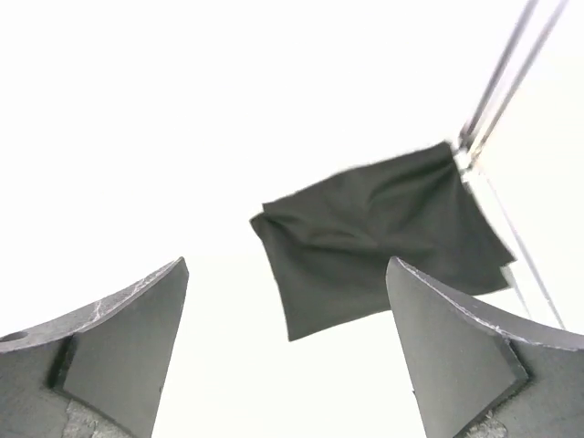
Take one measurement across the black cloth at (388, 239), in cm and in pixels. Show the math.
Real size ≈ 25.0 cm
Opposite edges: (273, 273), (481, 213)
Size in the image = sqrt((481 - 273)^2 + (273 - 213)^2) = 216 px
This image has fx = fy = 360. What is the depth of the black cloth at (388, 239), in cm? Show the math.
Distance = focal length * real size / size in the image = 360 * 25.0 / 216 = 41.7 cm
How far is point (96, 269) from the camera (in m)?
0.48
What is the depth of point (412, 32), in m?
0.30
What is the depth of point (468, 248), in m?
0.39
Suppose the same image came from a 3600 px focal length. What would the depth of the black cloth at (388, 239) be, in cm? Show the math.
Distance = focal length * real size / size in the image = 3600 * 25.0 / 216 = 416.7 cm
